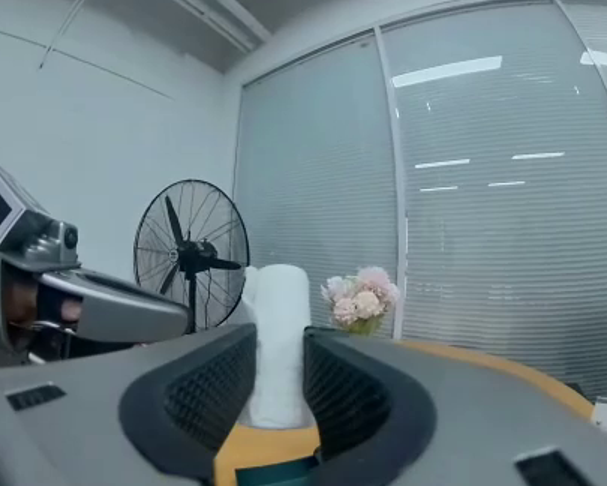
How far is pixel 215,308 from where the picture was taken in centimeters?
111.8cm
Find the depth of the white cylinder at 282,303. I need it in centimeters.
12.3cm
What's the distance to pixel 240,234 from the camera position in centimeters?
102.9cm
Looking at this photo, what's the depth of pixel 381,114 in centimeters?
104.9cm
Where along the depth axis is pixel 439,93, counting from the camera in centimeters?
89.0cm
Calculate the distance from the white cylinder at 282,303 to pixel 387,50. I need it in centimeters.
152.8cm
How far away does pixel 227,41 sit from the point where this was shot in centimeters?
178.5cm
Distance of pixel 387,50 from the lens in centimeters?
101.3cm
